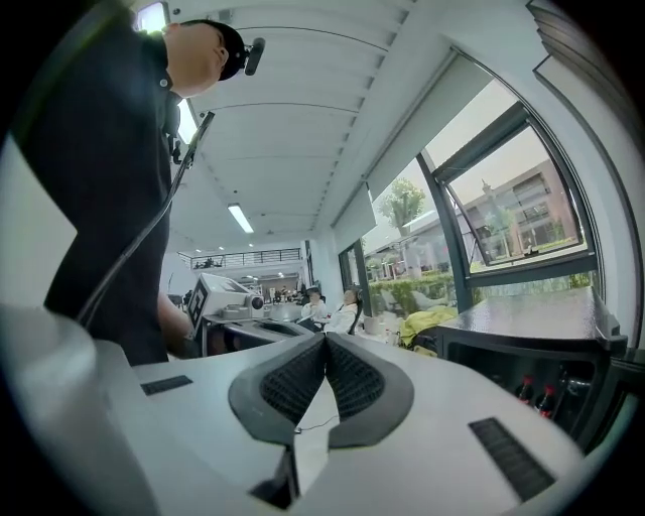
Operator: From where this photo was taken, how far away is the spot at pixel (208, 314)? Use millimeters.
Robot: It's 170 millimeters away.
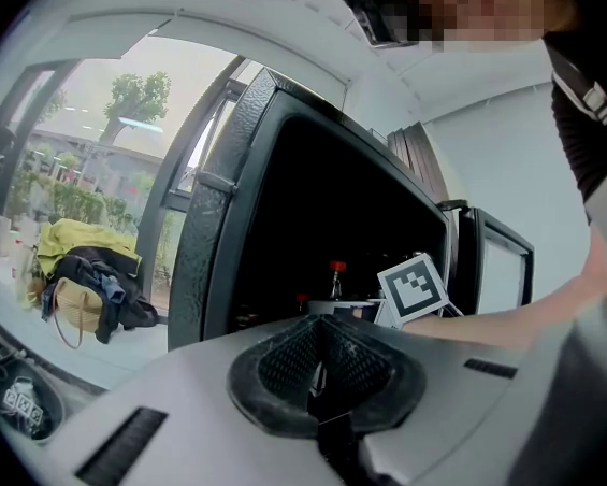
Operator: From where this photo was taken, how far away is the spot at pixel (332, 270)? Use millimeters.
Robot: It's 255 millimeters away.
